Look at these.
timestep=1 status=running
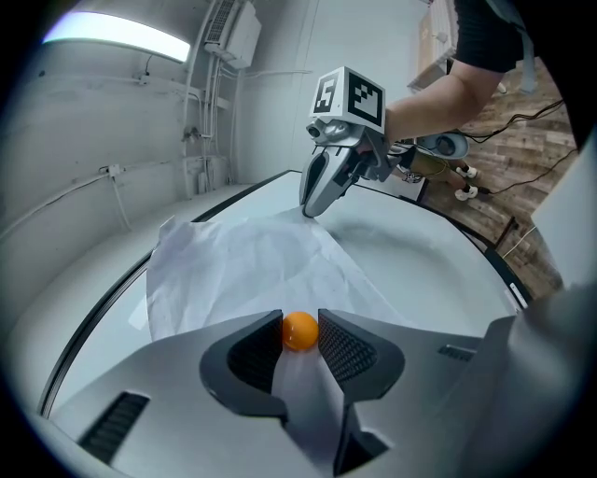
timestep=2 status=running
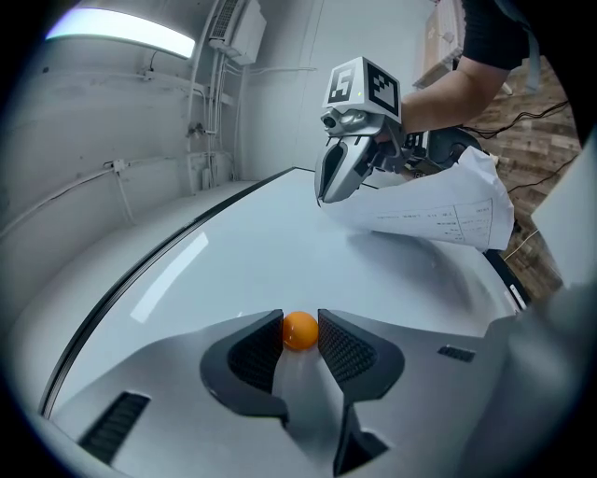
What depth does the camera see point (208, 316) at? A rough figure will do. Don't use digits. nine centimetres
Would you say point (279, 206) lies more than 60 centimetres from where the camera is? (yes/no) no
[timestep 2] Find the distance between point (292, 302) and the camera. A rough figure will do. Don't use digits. twelve centimetres
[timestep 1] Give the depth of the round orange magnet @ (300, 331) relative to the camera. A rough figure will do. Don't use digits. ten centimetres
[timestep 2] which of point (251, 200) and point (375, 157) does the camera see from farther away point (251, 200)
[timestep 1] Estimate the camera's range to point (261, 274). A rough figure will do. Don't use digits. fourteen centimetres
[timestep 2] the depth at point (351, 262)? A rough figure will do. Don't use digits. seventeen centimetres
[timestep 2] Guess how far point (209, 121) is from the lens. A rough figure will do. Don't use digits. one hundred twenty-nine centimetres
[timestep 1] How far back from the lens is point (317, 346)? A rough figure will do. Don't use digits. eleven centimetres
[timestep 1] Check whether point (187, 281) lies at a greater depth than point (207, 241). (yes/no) no
